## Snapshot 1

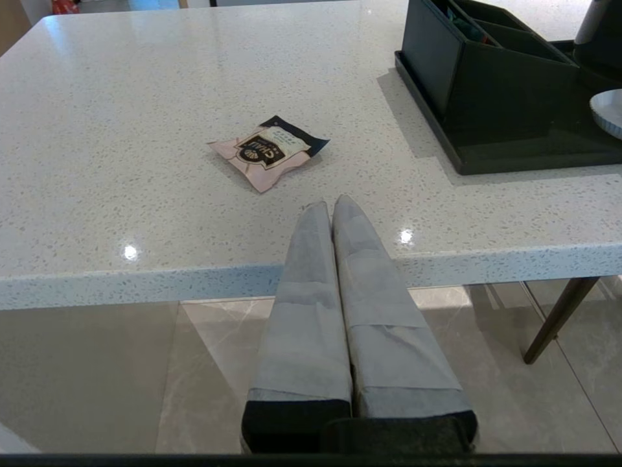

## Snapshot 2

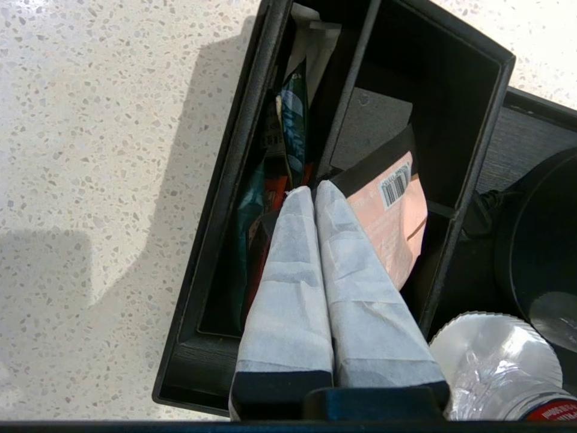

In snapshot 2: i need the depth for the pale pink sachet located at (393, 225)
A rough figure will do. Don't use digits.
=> One hundred seventy-one millimetres.
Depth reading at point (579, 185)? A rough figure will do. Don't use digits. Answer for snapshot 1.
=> Three hundred seventy-nine millimetres.
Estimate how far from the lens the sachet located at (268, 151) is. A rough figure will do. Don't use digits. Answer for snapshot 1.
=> Three hundred eighty-six millimetres.
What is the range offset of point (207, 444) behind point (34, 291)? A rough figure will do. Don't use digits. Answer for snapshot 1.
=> Seven hundred forty-three millimetres.
